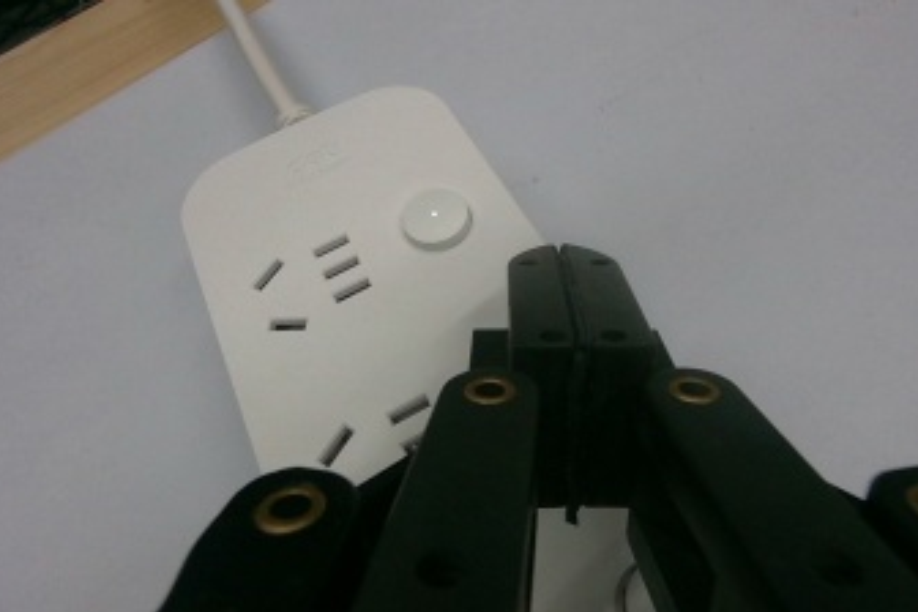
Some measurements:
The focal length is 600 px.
I'm curious how wide the round switch is.
=> About 14 mm.
camera to the white power strip distance pls
=> About 119 mm.
